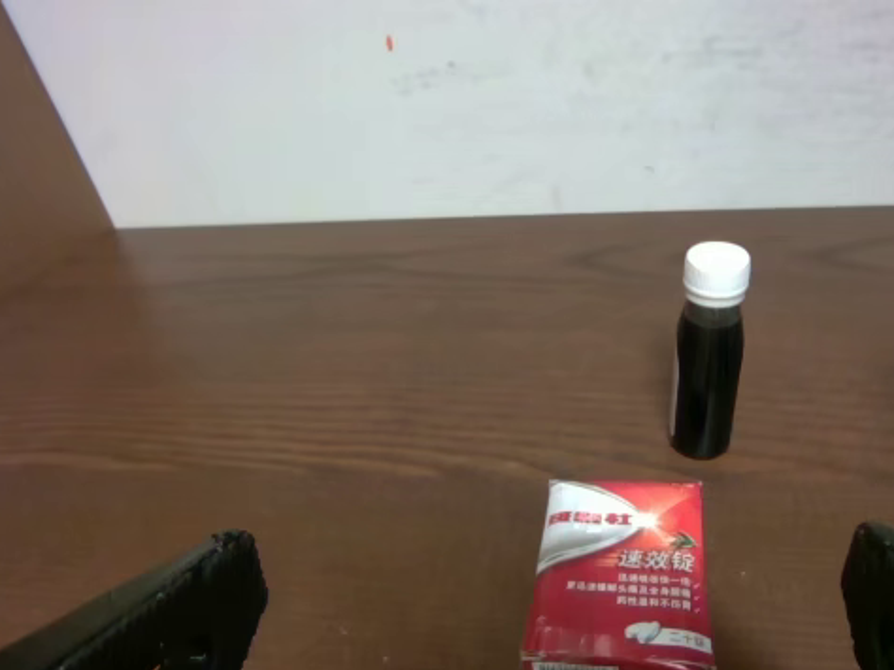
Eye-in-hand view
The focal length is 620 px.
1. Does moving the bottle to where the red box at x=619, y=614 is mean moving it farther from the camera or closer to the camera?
closer
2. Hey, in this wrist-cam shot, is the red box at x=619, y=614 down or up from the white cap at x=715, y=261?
down
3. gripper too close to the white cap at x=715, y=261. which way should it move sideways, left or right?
left
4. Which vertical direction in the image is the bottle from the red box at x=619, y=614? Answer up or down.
up
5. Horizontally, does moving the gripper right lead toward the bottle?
Yes.
